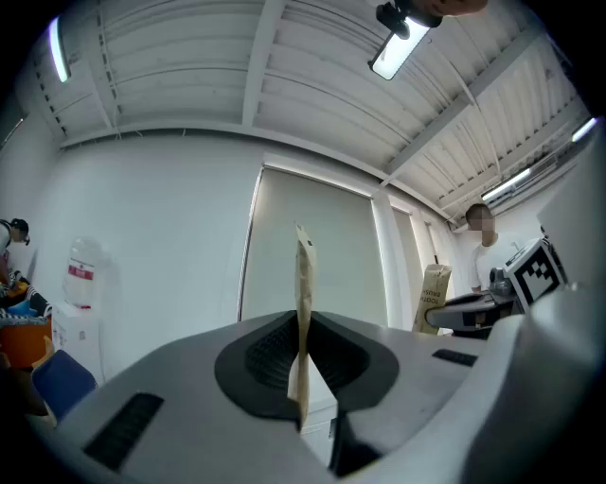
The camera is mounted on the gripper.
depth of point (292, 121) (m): 1.3
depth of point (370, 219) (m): 1.8
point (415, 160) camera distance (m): 1.4
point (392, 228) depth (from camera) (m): 1.6
